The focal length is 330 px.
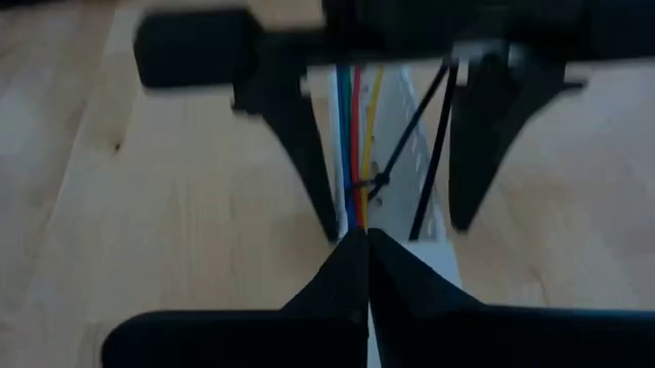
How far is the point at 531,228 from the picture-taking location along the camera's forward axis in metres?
0.199

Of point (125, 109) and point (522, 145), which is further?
point (125, 109)

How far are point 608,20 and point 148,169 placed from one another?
0.273 m

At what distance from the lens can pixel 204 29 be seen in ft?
0.362

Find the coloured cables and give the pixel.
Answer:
(354, 122)

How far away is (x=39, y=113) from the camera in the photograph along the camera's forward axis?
29.4 centimetres

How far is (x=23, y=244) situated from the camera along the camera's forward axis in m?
0.228

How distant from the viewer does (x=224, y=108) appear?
0.899 feet

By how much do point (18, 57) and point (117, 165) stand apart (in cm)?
21.3

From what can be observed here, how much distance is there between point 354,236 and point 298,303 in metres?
0.038

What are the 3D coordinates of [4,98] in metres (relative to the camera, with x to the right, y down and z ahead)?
(-0.305, -0.081, 0.310)

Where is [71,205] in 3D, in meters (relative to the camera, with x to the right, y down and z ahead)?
(-0.189, 0.015, 0.240)

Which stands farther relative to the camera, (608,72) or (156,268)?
(608,72)

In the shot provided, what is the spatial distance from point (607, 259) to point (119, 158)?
335mm

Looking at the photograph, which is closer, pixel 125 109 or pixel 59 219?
pixel 59 219

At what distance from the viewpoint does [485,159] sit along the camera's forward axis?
14.6 centimetres

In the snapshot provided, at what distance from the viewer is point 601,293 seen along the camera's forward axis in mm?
177

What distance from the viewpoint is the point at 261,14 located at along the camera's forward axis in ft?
1.102
